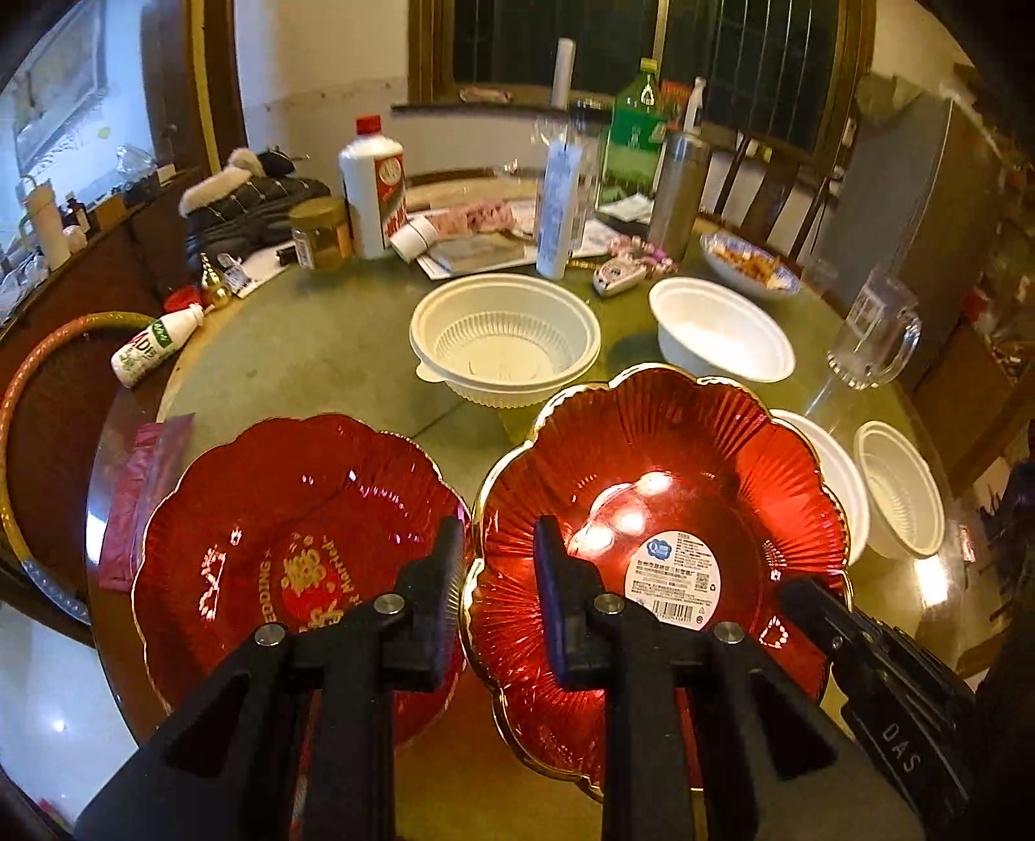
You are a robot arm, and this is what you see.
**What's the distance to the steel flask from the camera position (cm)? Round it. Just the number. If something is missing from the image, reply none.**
44

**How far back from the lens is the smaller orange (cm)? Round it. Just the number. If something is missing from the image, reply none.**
none

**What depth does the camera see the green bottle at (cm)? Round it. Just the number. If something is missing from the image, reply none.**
54

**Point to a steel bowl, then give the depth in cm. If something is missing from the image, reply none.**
none

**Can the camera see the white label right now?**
Yes.

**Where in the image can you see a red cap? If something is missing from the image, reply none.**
(369, 125)

